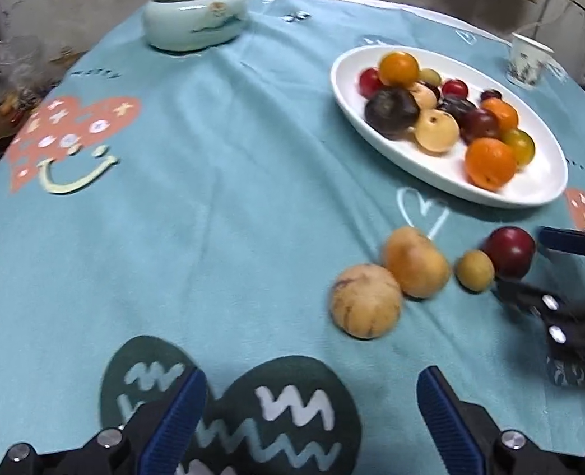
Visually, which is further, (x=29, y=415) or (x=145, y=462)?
(x=29, y=415)

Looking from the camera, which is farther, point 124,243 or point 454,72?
point 454,72

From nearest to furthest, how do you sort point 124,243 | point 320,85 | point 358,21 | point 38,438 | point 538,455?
point 538,455 < point 38,438 < point 124,243 < point 320,85 < point 358,21

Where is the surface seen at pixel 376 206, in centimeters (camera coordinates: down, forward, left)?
(-2.3, 24.1, -6.0)

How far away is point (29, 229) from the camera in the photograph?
207 millimetres

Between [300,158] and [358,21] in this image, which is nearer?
[300,158]

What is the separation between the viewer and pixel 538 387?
0.173 meters

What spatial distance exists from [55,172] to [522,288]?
0.361 metres

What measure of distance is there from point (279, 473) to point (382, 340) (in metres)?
0.094

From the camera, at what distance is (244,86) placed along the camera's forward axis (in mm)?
313

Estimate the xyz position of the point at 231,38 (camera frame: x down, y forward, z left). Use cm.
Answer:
(-25.9, 38.8, 8.0)

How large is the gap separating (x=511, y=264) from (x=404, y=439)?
13.6 centimetres

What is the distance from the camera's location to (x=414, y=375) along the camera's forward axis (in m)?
0.176

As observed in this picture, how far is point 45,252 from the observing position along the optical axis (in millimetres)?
198

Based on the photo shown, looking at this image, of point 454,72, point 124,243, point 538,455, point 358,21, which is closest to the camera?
point 538,455

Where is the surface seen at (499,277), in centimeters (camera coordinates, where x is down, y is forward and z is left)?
(2.5, 21.1, -14.6)

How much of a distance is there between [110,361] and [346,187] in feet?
0.631

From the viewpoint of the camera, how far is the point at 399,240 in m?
0.190

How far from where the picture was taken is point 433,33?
1.567 feet

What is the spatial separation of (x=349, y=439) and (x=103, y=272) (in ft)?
0.578

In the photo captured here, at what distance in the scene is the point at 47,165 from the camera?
242 millimetres

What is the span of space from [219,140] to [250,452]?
22.5cm

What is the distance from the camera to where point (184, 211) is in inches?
8.91
